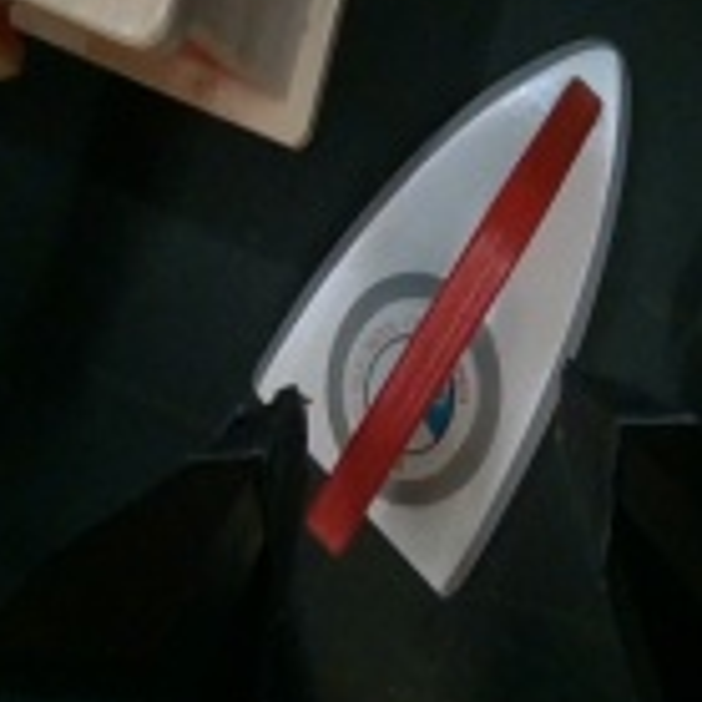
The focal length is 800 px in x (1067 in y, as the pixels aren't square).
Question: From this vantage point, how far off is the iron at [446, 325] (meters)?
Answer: about 0.169 meters

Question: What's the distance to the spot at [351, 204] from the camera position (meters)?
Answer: about 0.240 meters

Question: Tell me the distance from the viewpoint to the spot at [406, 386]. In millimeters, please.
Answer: about 170 millimeters

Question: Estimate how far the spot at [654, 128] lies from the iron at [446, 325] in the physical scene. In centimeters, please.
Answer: about 9.7 centimeters

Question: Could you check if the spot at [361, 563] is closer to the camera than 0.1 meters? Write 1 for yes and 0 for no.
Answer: 0

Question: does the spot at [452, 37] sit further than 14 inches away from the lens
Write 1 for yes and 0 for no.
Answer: 0

